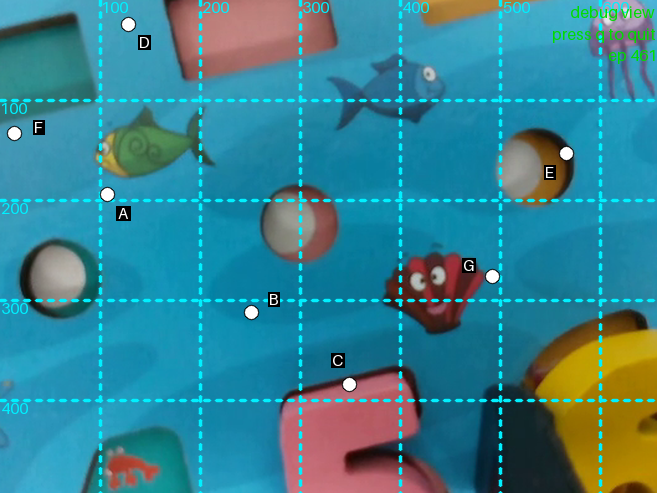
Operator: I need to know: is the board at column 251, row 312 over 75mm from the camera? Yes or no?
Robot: Yes.
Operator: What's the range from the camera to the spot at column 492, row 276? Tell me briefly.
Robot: About 129mm.
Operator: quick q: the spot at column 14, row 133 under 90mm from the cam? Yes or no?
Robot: No.
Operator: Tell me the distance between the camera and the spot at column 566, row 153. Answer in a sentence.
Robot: It's about 130mm away.
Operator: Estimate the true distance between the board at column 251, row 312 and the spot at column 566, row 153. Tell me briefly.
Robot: Around 60mm.
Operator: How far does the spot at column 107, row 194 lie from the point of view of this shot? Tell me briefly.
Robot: Roughly 127mm.
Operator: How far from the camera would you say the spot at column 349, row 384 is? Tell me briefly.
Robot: About 127mm from the camera.
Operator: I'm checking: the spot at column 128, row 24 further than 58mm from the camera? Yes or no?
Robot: Yes.
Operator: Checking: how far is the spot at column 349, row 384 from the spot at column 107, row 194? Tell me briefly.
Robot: Close to 51mm.
